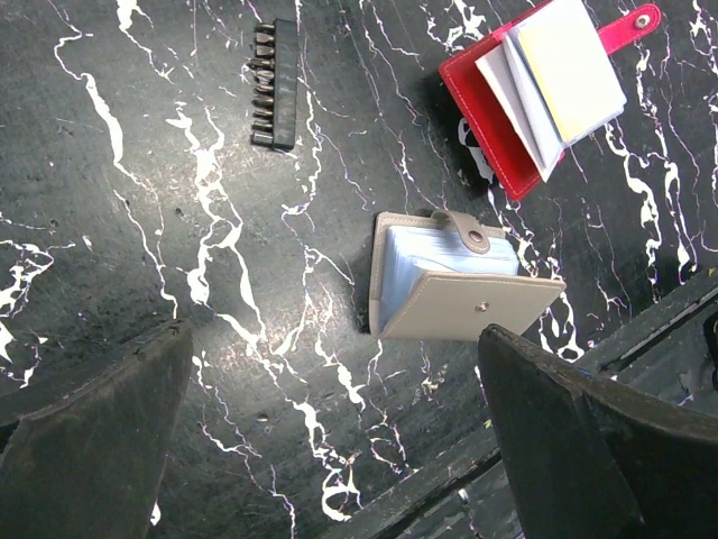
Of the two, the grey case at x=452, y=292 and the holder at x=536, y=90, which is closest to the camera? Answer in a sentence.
Between the grey case at x=452, y=292 and the holder at x=536, y=90, the one closer to the camera is the grey case.

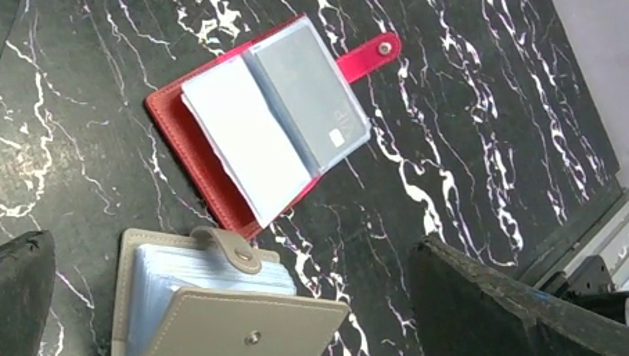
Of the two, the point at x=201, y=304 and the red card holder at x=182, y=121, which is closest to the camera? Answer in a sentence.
Between the point at x=201, y=304 and the red card holder at x=182, y=121, the one closer to the camera is the point at x=201, y=304.

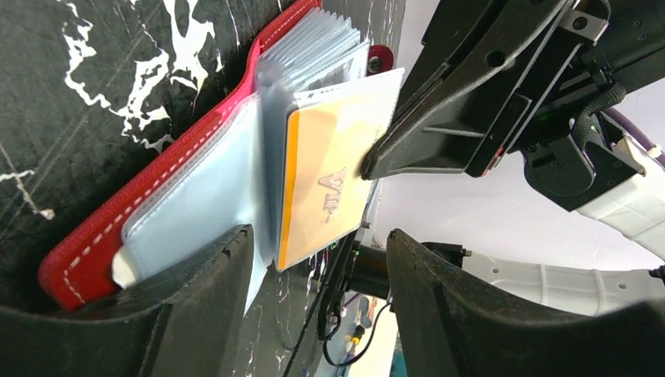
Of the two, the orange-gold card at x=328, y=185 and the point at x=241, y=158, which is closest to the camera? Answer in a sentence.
Between the orange-gold card at x=328, y=185 and the point at x=241, y=158, the one closer to the camera is the point at x=241, y=158.

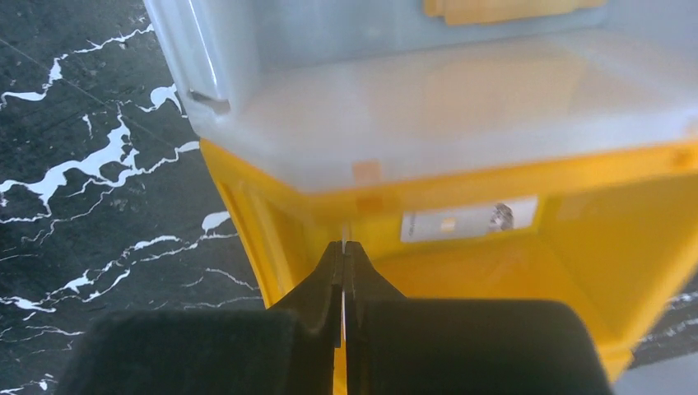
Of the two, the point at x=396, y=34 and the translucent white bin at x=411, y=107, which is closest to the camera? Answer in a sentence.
Between the point at x=396, y=34 and the translucent white bin at x=411, y=107, the one closer to the camera is the translucent white bin at x=411, y=107.

